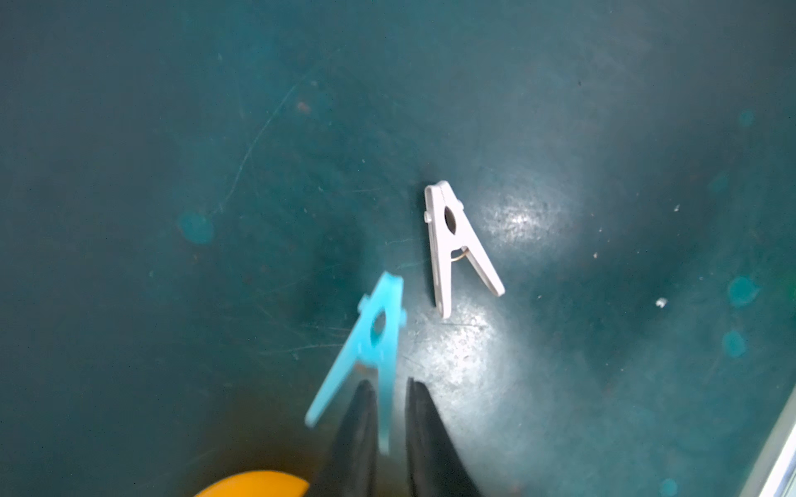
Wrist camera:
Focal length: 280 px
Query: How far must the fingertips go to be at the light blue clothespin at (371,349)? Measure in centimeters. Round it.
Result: 3 centimeters
